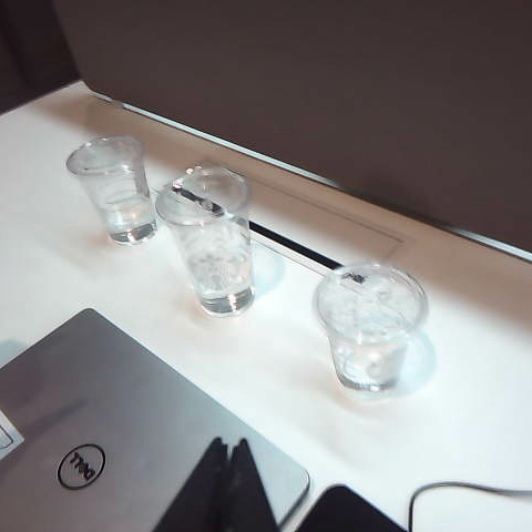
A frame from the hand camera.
| camera depth of the silver laptop near (x=102, y=435) | 0.45 m. |
| gap fingertips the smallest cup near (x=370, y=305) | 0.34 m. |
| the silver laptop near (x=102, y=435) sideways distance from gripper | Left 0.16 m. |
